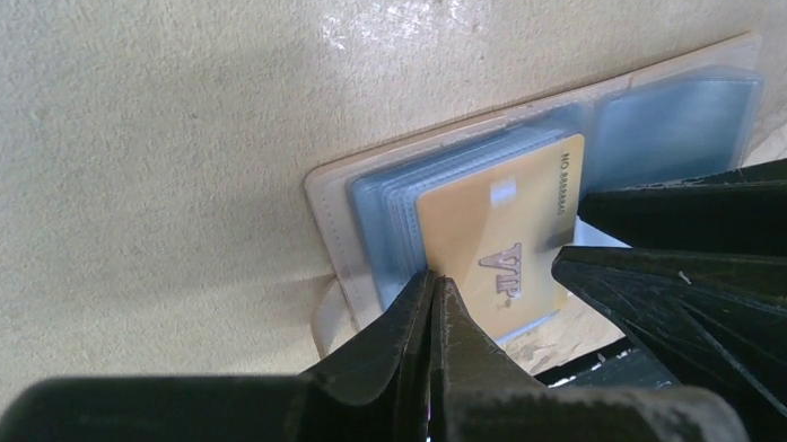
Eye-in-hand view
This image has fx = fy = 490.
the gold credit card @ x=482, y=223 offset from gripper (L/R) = Right by 1.5 centimeters.
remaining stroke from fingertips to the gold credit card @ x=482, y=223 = 1.4 centimeters.
